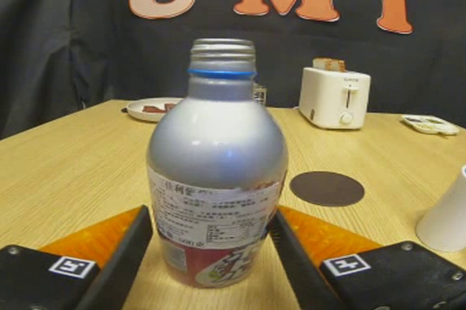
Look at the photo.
- the bottle width, estimated: 7 cm
- range to the pale wood-grain table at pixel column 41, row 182: 30 cm
- which nearer the white toaster or the bottle: the bottle
